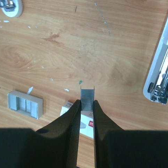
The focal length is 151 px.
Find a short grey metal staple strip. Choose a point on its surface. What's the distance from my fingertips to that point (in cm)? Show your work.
Where the fingertips would meet: pixel (87, 103), depth ≈ 14.9 cm
Short grey metal staple strip: pixel (87, 99), depth ≈ 14.1 cm
Forward = object depth − fingertip depth = 14.1 − 14.9 = -0.8 cm
Right of the fingertips ≈ 0.1 cm
Down from the fingertips ≈ -0.5 cm
Distance = √(forward² + right² + down²) = √((-0.8)² + 0.1² + (-0.5)²) = 0.9 cm
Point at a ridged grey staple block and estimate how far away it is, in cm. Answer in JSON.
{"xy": [25, 104], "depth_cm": 23.3}
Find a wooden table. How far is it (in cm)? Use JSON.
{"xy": [103, 42], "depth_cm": 17.3}
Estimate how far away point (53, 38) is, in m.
0.191
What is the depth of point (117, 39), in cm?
16.7
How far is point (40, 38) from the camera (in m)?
0.197
